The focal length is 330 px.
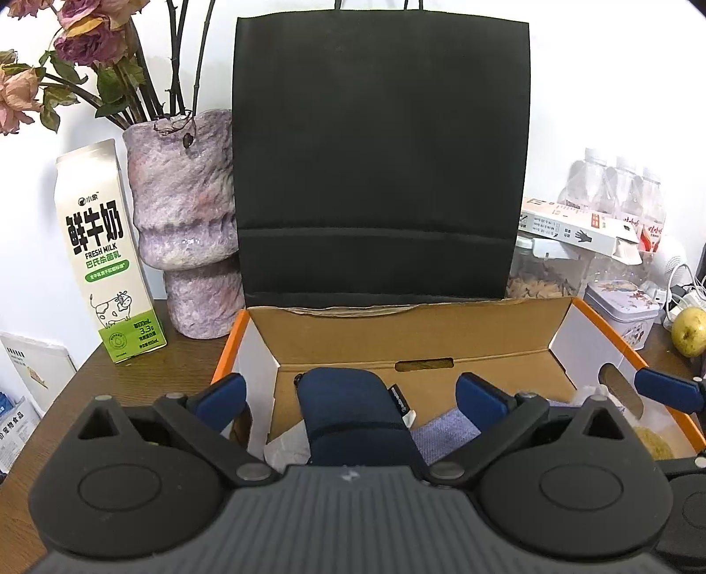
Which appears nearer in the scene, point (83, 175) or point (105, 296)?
point (83, 175)

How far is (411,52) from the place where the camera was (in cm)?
20.8

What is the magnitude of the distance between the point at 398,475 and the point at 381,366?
0.253 meters

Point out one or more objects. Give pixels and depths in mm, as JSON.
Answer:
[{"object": "orange-edged cardboard box", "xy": [397, 331], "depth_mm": 292}, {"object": "dark-blue fabric pouch", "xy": [353, 411], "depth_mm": 207}, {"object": "paper bag", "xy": [380, 150], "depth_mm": 250}, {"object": "milk carton", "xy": [104, 252], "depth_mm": 256}, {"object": "table", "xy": [146, 367], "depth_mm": 303}]

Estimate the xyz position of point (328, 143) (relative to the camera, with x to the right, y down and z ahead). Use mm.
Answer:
(-18, -124, 249)

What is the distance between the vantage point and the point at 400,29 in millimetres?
200

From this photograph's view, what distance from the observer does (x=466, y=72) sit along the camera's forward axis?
0.208 metres

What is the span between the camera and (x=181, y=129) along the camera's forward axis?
0.760ft

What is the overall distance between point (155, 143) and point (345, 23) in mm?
192

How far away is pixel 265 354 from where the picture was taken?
0.284 m

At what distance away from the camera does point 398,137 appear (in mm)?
243

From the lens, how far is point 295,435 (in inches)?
8.96

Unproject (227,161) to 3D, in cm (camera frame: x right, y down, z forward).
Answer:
(-11.6, -12.4, 27.5)

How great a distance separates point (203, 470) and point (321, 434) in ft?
0.470

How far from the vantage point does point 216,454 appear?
0.209 feet

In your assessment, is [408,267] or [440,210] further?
[408,267]

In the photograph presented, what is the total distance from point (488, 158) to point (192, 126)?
0.251 meters
